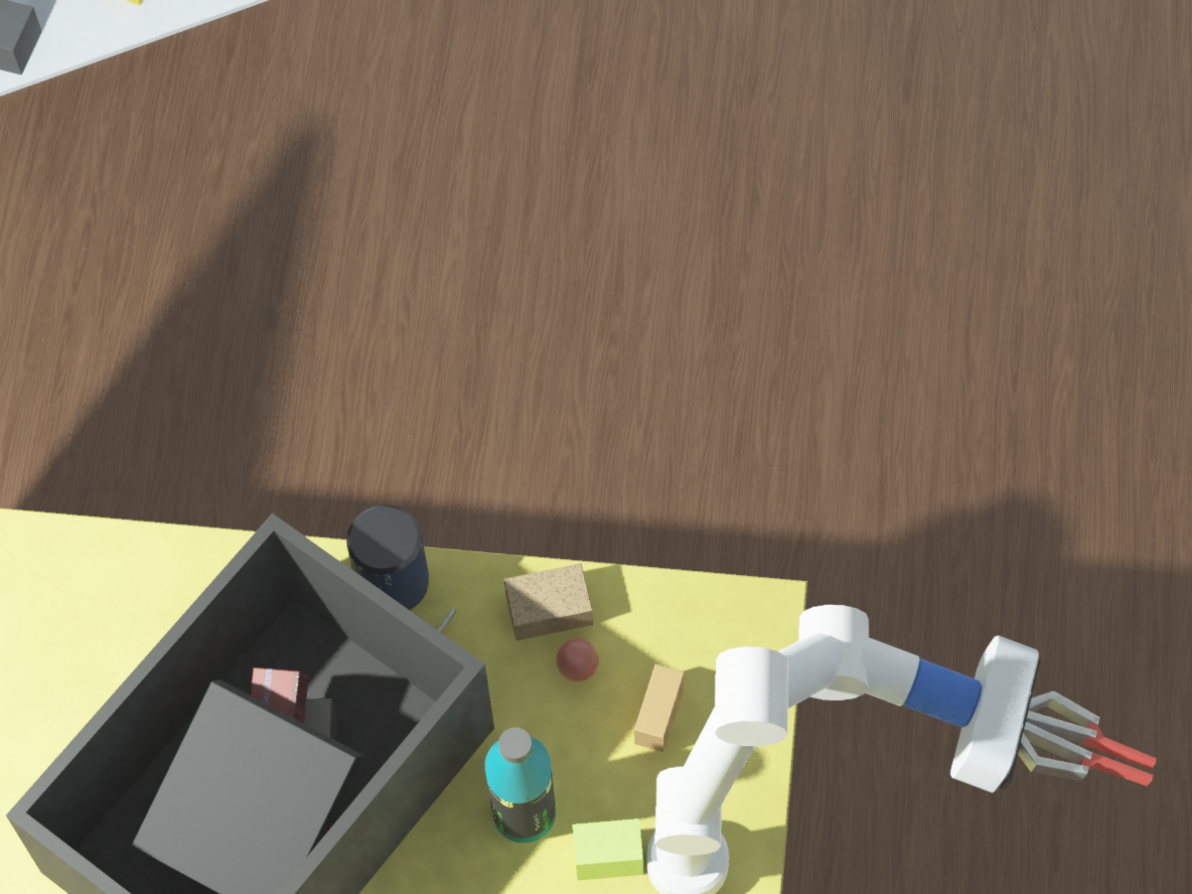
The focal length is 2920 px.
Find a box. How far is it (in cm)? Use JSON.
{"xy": [245, 795], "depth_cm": 273.1}
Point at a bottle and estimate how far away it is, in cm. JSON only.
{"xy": [521, 787], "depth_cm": 269.9}
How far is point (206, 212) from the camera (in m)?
3.944
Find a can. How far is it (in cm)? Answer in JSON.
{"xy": [389, 553], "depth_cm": 284.6}
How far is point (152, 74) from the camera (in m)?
4.043
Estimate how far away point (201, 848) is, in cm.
273.7
